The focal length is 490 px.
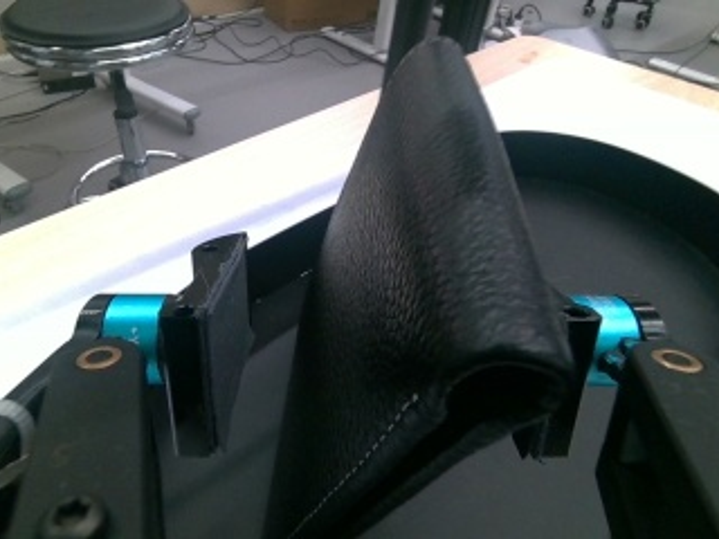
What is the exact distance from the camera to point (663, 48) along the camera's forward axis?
8.712ft

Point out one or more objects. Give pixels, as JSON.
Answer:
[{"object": "folded leather", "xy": [423, 225]}]

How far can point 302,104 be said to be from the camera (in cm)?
179.5

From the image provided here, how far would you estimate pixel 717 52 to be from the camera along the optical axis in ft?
8.792

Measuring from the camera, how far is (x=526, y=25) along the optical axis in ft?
8.613

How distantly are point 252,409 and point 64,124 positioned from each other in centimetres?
165.6

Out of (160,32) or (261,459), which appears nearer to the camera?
(261,459)

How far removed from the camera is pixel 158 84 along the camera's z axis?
1795 millimetres

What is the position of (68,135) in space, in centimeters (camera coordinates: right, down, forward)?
(-89.1, -41.0, 141.1)

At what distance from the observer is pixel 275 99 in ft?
5.908

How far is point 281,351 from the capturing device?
0.181m

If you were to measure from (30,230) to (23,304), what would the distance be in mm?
58

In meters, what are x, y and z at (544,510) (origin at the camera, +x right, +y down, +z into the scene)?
(0.057, 0.075, 0.156)

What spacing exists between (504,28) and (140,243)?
111.08 inches

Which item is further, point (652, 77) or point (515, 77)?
point (652, 77)

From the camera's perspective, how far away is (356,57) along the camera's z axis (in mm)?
2186

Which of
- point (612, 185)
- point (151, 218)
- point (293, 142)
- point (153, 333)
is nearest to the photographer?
point (153, 333)

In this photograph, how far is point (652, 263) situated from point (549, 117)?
15.8 cm
